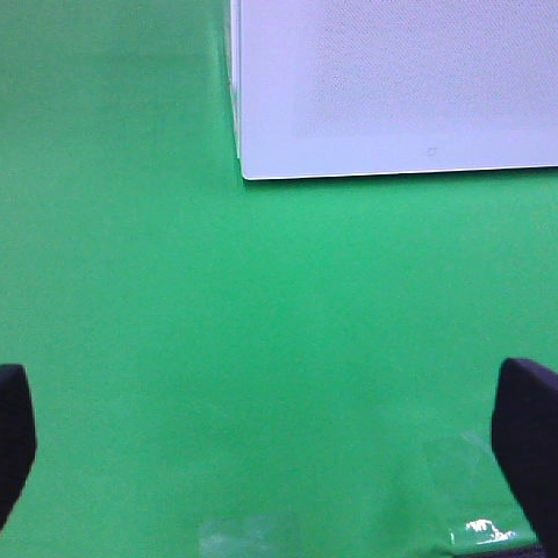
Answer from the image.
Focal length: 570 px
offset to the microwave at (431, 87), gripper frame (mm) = right by 146, up by 31 and forward by 402
